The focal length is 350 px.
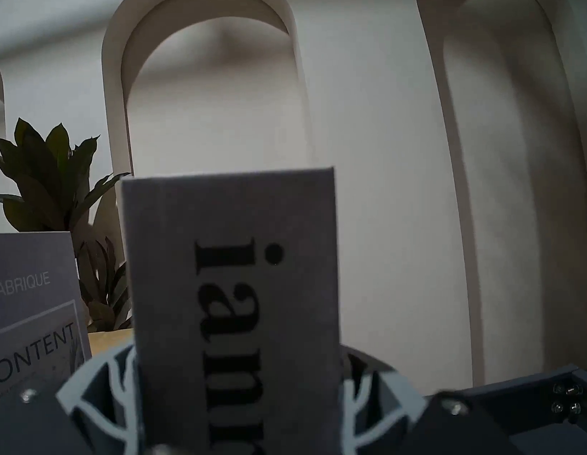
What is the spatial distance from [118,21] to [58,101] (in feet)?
1.424

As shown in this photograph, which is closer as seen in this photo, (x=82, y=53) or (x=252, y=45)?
(x=82, y=53)

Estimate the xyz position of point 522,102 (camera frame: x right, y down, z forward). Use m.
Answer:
(1.051, -0.566, 1.562)

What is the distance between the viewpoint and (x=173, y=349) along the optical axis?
0.269 feet

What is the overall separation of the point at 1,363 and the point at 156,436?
4.44 inches

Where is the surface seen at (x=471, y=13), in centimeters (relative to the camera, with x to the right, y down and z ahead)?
(84.3, -99.0, 155.8)

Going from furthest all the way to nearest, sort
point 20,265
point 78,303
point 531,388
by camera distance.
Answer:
1. point 531,388
2. point 78,303
3. point 20,265

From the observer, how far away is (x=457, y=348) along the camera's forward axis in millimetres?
1340

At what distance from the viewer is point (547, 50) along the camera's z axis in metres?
1.571

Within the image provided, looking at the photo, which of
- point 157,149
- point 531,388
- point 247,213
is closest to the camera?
point 247,213

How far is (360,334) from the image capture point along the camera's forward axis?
4.369 ft

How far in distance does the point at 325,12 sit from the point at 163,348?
153.5 centimetres

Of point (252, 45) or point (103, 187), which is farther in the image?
point (252, 45)

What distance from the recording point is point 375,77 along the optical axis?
1340 mm

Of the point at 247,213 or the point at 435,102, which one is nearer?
the point at 247,213

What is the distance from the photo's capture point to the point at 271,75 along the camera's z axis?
4.954ft

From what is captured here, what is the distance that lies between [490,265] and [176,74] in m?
1.625

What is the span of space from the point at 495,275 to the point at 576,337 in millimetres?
562

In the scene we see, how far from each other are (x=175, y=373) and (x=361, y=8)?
5.163 ft

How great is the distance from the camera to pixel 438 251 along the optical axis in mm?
1340

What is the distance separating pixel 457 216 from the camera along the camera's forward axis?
134.1 centimetres

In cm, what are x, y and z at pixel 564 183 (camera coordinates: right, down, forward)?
(125.5, -20.5, 156.5)

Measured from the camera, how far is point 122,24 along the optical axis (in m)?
1.372
